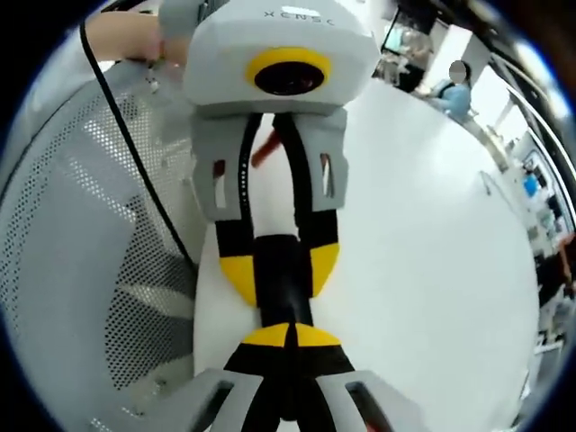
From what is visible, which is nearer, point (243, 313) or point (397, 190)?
point (243, 313)

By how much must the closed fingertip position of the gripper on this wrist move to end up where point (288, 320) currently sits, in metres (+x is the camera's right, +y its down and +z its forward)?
(-0.013, 0.003, -0.014)

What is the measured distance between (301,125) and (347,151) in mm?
160

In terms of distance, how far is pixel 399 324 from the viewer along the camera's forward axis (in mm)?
140

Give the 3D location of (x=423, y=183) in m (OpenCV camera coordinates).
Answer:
(0.201, -0.073, 0.229)

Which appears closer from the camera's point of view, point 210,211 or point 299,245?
point 210,211

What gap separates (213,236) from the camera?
152 mm

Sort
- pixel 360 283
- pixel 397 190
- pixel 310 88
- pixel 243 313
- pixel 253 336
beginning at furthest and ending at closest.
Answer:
pixel 397 190, pixel 360 283, pixel 243 313, pixel 253 336, pixel 310 88

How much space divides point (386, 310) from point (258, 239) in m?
0.13

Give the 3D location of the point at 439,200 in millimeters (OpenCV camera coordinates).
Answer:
(228, -48, 221)

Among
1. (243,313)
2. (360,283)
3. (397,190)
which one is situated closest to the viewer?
(243,313)

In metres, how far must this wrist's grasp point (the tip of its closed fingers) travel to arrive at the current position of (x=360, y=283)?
0.06

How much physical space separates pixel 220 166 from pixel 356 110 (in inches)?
12.78

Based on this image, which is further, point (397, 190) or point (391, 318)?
point (397, 190)

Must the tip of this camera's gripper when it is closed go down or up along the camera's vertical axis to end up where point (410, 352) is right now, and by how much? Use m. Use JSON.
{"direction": "down", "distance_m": 0.062}

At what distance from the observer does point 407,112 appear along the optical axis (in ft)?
1.18

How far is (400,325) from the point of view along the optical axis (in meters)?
0.14

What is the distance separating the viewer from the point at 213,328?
121 mm

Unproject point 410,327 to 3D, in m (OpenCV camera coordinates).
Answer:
(0.117, 0.093, 0.140)

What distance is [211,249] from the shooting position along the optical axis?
14.6 cm

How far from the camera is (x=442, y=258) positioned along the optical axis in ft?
0.58

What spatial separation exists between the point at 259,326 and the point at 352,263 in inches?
3.73

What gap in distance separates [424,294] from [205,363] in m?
0.21

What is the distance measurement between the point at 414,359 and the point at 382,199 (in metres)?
0.18

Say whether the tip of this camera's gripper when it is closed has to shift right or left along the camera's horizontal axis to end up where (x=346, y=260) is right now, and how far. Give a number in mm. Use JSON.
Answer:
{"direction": "right", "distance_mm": 39}

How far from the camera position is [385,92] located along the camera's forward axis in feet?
1.32

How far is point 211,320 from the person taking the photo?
0.404 ft
